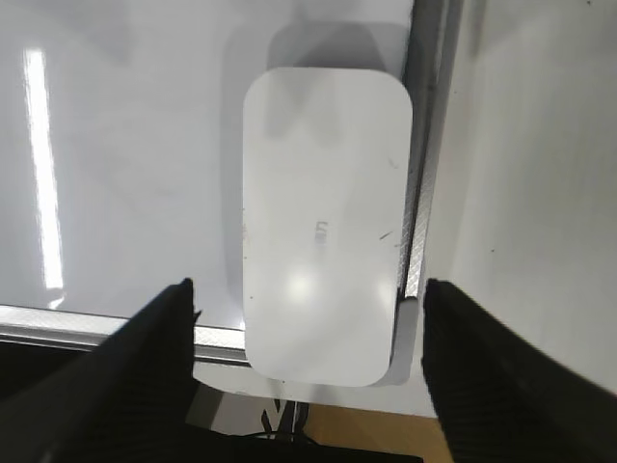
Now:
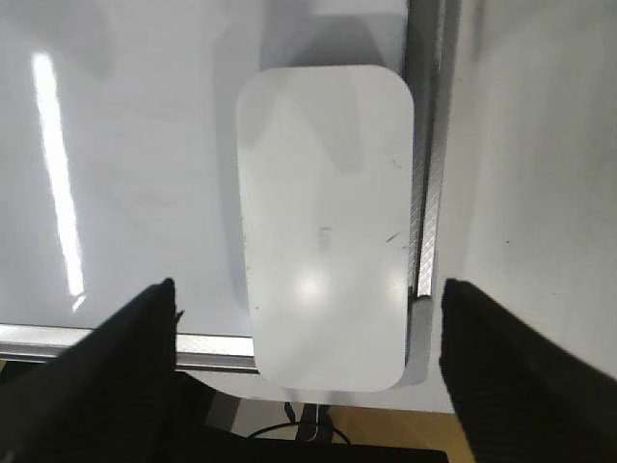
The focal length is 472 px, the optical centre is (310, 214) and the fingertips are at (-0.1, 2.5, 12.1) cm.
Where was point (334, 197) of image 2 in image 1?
[333, 194]
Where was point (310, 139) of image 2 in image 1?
[313, 137]
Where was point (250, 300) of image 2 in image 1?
[244, 290]
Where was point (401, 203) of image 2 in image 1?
[395, 202]
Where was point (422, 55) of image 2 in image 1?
[422, 64]
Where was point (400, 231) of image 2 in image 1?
[393, 230]
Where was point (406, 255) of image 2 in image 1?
[397, 254]
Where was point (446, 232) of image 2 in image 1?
[435, 238]
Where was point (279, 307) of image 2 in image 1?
[273, 303]
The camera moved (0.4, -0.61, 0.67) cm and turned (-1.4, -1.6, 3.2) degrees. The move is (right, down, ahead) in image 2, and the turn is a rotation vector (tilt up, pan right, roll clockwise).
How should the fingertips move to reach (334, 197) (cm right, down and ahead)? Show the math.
In image 1: (333, 194)
Lens distortion: small
With the camera's turn undone = (333, 194) rotated by (1.4, 1.6, -3.2) degrees = (345, 181)
Parallax in y = 181 − 197 = -16 px
Pixels from centre = 181 − 214 = -33 px
Depth = (focal length × move down − pixels from centre × move ahead) ÷ parallax = (472 × (-0.61) − (-33) × 0.67) ÷ (-16) = (-287.92 − (-22.11)) ÷ (-16) = -265.81 ÷ (-16) = 16.6 cm
Right of the camera = (x − centre x) × depth ÷ focal length = (334 − 310) × 16.6 ÷ 472 = 0.8 cm
Down from the camera = (y − centre y) × depth ÷ focal length = (197 − 214) × 16.6 ÷ 472 = -0.6 cm
Offset = (right, down, depth) − fingertips = (0.8, -0.6, 16.6) − (-0.1, 2.5, 12.1) = (0.9, -3.1, 4.5) cm
Would the fingertips close on that exact spot? no
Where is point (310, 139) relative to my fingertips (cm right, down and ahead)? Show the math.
In image 1: (313, 137)
Lens distortion: small
With the camera's turn undone = (313, 137) rotated by (1.4, 1.6, -3.2) degrees = (322, 125)
Parallax in y = 125 − 139 = -14 px
Pixels from centre = 125 − 214 = -89 px
Depth = (focal length × move down − pixels from centre × move ahead) ÷ parallax = (472 × (-0.61) − (-89) × 0.67) ÷ (-14) = (-287.92 − (-59.63)) ÷ (-14) = -228.29 ÷ (-14) = 16.3 cm
Right of the camera = (x − centre x) × depth ÷ focal length = (310 − 310) × 16.3 ÷ 472 = 0.0 cm
Down from the camera = (y − centre y) × depth ÷ focal length = (139 − 214) × 16.3 ÷ 472 = -2.6 cm
Offset = (right, down, depth) − fingertips = (0.0, -2.6, 16.3) − (-0.1, 2.5, 12.1) = (0.1, -5.1, 4.2) cm
Would the fingertips close on that exact spot? no
